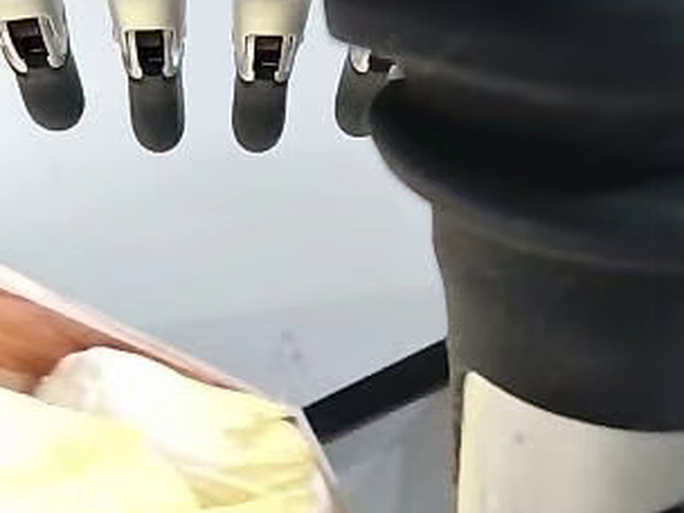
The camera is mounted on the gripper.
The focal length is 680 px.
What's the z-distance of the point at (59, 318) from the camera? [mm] 270
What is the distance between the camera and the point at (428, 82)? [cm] 6.7
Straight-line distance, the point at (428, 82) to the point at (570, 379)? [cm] 3.4
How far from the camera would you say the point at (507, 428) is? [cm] 8.1
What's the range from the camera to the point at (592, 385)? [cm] 7.4
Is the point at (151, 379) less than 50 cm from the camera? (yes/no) Yes.
